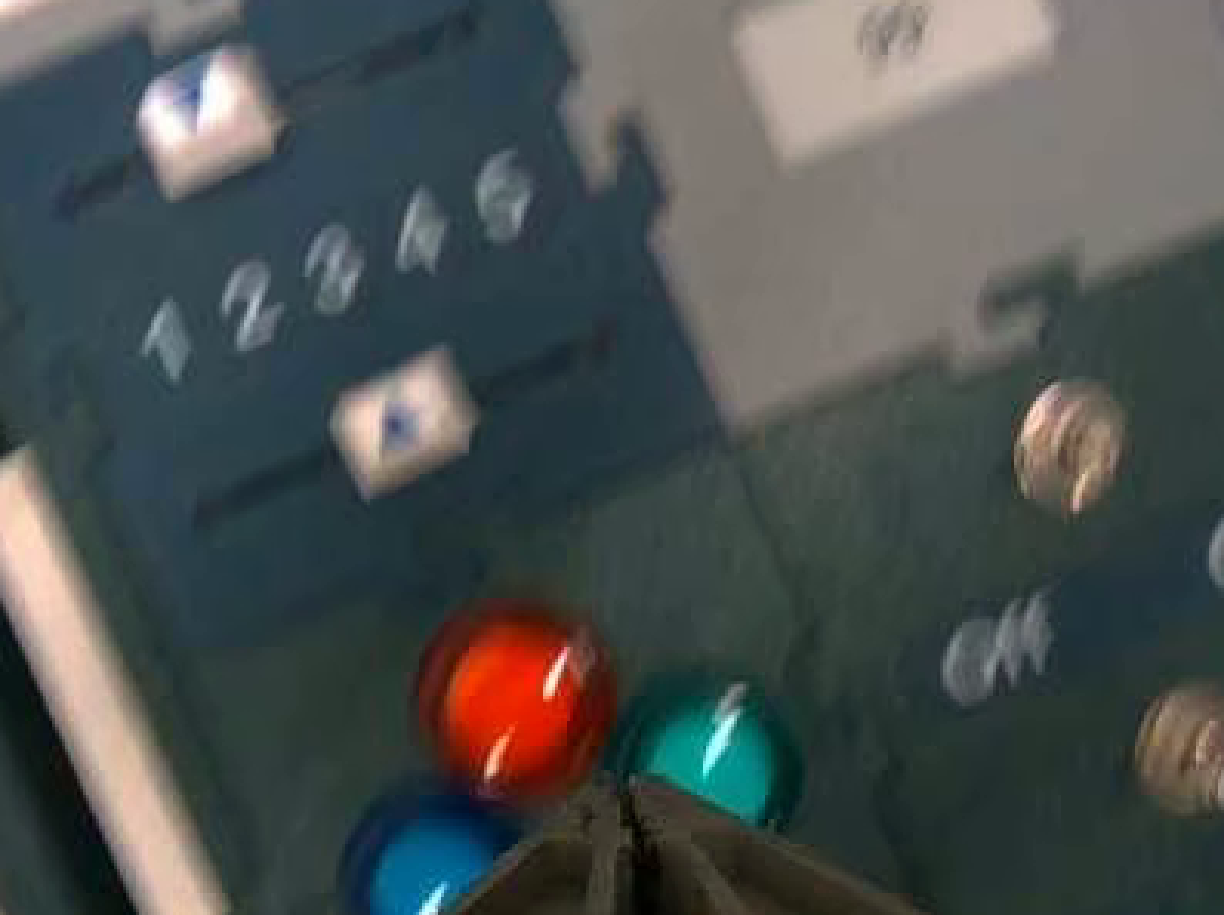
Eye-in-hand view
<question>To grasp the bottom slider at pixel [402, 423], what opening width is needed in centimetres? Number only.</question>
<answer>2.2</answer>
